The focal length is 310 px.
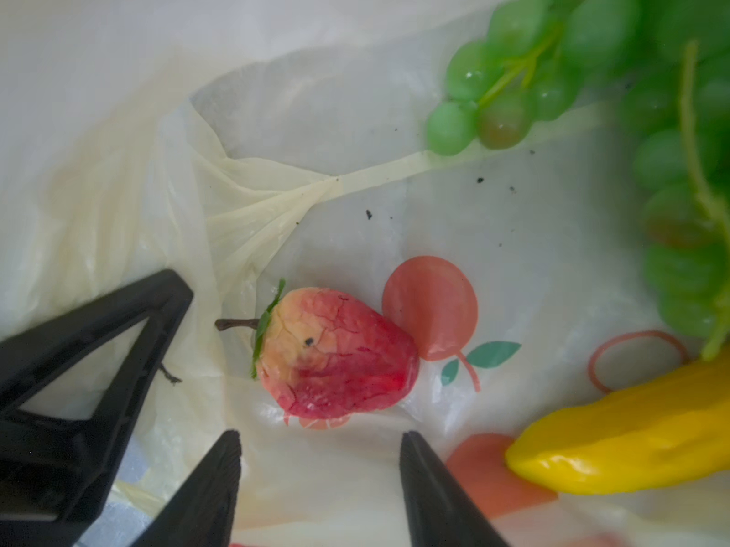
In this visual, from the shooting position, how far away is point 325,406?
0.364 ft

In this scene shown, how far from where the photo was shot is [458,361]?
0.482 ft

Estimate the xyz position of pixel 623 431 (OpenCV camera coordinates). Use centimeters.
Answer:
(9.1, 5.3, 12.3)

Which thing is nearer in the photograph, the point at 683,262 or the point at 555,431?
the point at 683,262

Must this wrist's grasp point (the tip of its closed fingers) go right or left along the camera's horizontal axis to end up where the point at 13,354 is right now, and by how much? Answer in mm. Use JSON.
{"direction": "left", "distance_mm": 78}

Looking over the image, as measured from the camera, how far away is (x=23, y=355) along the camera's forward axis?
0.068m

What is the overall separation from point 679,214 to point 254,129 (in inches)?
6.13

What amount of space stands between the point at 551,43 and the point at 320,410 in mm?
140

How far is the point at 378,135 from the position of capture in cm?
13.8

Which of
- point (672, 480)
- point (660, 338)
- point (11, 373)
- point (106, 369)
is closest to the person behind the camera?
point (11, 373)

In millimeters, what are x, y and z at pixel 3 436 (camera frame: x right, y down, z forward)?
(-100, 42, 71)

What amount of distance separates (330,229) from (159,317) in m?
0.079

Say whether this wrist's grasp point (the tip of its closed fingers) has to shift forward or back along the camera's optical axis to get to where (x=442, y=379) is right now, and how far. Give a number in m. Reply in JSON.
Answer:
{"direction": "forward", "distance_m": 0.054}

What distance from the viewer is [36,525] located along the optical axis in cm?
7.4

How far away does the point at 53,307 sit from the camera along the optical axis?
0.080 meters

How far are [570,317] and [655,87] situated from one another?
0.078m

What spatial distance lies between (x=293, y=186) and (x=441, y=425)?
127 mm

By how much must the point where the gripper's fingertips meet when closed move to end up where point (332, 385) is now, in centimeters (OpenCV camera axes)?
(0.0, -1.3, 1.5)

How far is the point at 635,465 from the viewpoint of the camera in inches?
4.74

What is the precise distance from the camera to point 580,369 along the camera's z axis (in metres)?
0.143

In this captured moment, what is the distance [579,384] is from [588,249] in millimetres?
54

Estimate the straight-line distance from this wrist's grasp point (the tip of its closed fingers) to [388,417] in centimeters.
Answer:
6.3

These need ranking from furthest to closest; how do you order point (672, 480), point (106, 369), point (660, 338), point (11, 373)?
point (660, 338) → point (672, 480) → point (106, 369) → point (11, 373)

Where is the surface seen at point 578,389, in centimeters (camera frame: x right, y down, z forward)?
(8.9, 4.6, 14.4)

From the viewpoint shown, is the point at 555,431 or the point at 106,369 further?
the point at 555,431

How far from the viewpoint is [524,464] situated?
130 millimetres

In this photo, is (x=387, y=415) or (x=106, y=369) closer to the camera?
(x=106, y=369)
